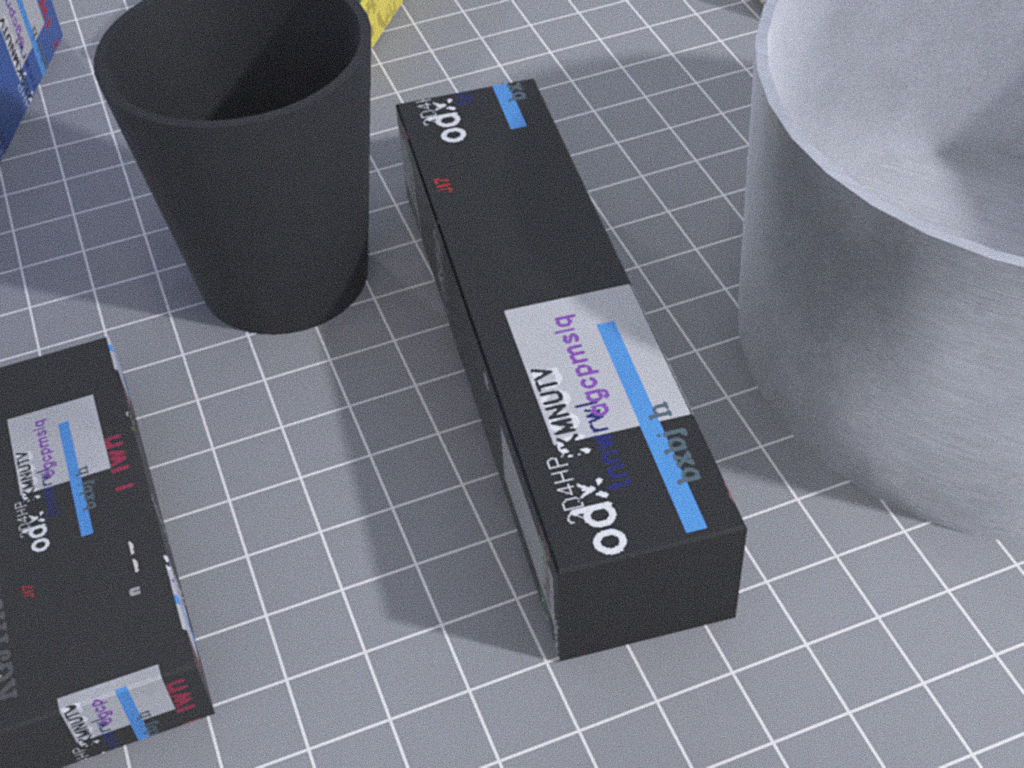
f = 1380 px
What's the depth to the box at <568, 378>?
(1) 53 centimeters (2) 36 centimeters (3) 24 centimeters
-> (2)
How much distance separates the camera from the cup at <256, 176>?
(1) 37 centimeters (2) 11 centimeters (3) 20 centimeters (4) 6 centimeters
-> (1)
Relative to the surface at <521, 645>, how far back does the surface at <269, 279> sit?
(1) 9 centimeters (2) 6 centimeters
-> (2)
Looking at this photo, what's the depth of the surface at <482, 641>?
(1) 253 centimeters (2) 68 centimeters (3) 131 centimeters (4) 35 centimeters
-> (4)
Check which of the surface at <685, 133> and the surface at <985, 488> is farther from the camera.
(1) the surface at <985, 488> (2) the surface at <685, 133>
-> (2)
Quick one: depth of the surface at <382, 3>?
(1) 100 centimeters (2) 53 centimeters
-> (2)
What's the depth of the surface at <0, 521> in this frame?
(1) 35 centimeters (2) 20 centimeters
-> (1)
